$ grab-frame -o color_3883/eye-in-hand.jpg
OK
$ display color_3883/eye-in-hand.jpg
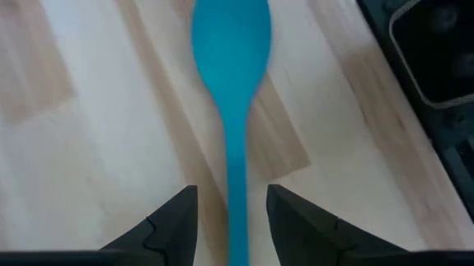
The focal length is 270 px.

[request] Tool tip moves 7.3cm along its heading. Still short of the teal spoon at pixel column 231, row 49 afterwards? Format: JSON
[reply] {"result": false}
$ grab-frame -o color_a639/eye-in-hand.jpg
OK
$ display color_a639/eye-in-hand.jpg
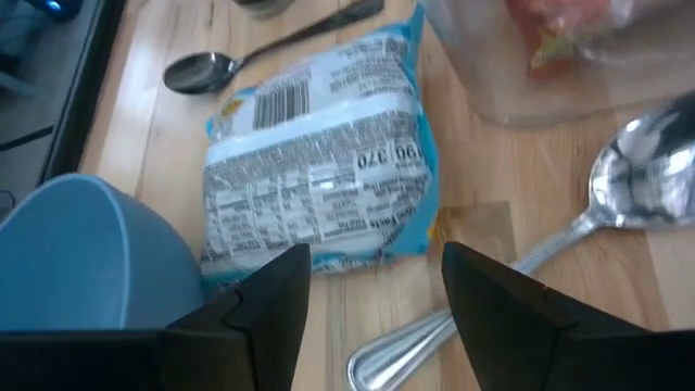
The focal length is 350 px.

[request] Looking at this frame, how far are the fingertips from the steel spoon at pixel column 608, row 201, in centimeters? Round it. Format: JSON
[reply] {"result_cm": 9}
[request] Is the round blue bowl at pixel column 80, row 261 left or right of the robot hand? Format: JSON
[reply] {"result": "left"}
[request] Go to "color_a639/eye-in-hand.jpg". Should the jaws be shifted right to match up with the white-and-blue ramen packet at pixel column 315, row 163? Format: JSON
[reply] {"result": false}
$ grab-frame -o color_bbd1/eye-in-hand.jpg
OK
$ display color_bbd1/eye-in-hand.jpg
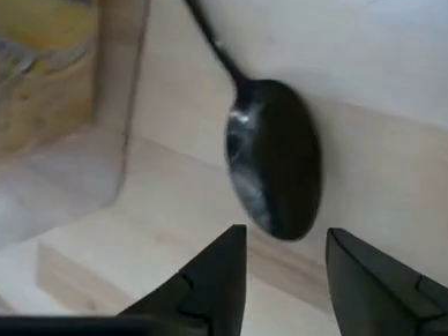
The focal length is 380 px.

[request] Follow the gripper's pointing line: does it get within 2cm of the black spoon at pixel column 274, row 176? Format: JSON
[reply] {"result": true}
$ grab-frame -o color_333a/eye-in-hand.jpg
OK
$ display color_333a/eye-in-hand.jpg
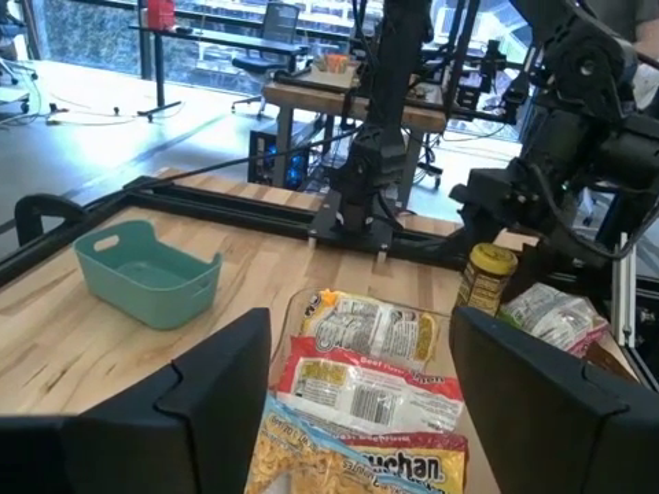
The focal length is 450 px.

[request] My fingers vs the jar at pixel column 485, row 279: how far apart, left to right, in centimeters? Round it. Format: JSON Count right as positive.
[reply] {"right_cm": 16}
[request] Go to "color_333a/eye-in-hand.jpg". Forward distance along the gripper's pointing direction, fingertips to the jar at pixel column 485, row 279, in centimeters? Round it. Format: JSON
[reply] {"result_cm": 35}
